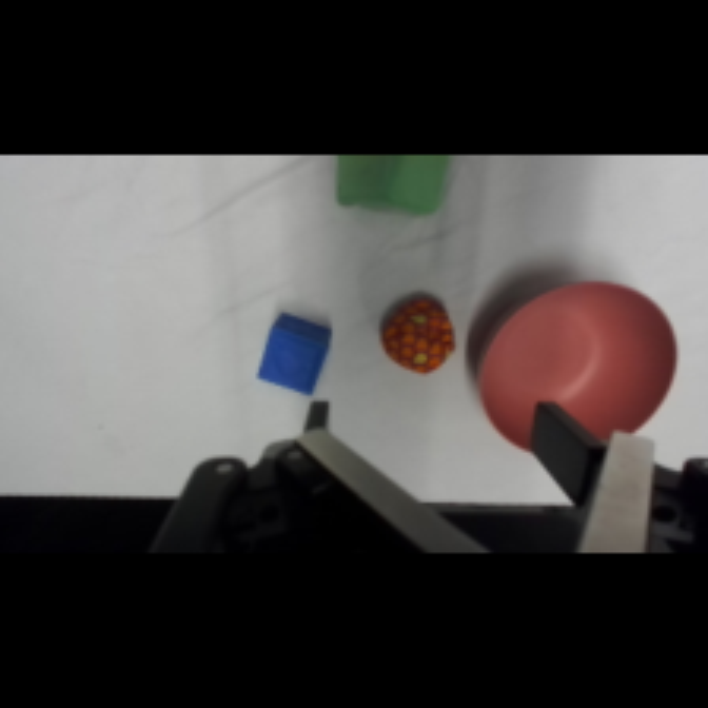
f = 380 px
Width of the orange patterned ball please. roughly 6.6 cm
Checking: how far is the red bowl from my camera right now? roughly 39.8 cm
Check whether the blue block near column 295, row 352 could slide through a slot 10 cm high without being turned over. yep
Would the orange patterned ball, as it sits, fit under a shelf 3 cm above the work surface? nope
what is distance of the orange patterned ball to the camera roughly 35.4 cm
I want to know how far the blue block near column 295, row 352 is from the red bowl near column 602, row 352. roughly 31.5 cm
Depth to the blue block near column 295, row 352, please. roughly 36.2 cm
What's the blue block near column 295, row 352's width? roughly 5.1 cm
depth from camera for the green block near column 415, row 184 roughly 32.1 cm
